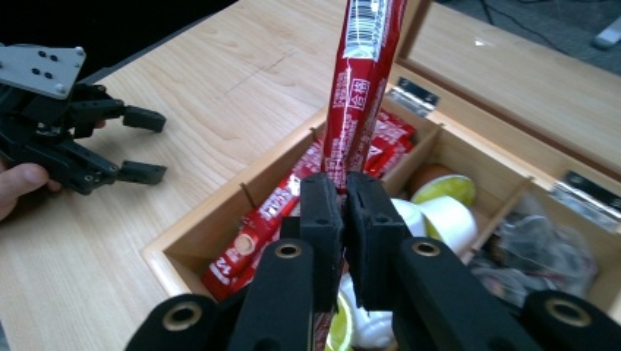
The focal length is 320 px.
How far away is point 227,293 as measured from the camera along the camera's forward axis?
230 millimetres

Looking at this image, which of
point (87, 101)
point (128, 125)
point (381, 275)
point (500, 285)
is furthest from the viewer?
point (128, 125)

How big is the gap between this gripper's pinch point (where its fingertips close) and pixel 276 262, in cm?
5.1

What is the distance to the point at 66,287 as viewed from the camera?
27.6cm

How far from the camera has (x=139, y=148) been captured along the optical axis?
0.352 metres

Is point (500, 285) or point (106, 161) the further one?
point (106, 161)

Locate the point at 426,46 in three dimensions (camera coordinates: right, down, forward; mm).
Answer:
(147, -163, 398)

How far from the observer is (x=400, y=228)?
0.074 m

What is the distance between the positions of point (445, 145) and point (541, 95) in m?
0.183

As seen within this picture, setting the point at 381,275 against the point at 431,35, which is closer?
the point at 381,275

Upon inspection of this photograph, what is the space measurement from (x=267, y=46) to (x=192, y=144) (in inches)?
6.89

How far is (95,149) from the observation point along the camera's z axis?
1.170 feet

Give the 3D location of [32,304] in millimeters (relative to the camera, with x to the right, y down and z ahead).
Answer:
(-237, 111, 271)

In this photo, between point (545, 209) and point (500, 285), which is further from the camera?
point (545, 209)

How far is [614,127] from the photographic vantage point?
1.020 ft

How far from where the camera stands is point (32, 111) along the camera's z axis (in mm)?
246

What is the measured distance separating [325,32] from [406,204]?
12.05 inches

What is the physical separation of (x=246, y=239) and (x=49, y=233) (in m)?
0.218

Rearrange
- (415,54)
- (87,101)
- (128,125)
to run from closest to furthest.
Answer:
(87,101), (128,125), (415,54)

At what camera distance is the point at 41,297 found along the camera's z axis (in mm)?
273

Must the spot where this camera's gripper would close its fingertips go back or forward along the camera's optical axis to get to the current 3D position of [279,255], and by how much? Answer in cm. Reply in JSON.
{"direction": "back", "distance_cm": 4.5}

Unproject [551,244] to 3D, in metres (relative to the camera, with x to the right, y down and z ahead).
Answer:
(0.149, 0.043, 0.195)

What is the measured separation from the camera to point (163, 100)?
0.389m

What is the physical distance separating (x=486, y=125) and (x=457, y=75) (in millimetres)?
168

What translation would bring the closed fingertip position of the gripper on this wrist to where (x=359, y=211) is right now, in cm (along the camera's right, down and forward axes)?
(0.4, 0.3, -3.1)

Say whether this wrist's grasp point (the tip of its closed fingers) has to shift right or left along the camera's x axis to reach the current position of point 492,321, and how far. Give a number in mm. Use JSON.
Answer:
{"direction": "right", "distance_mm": 20}
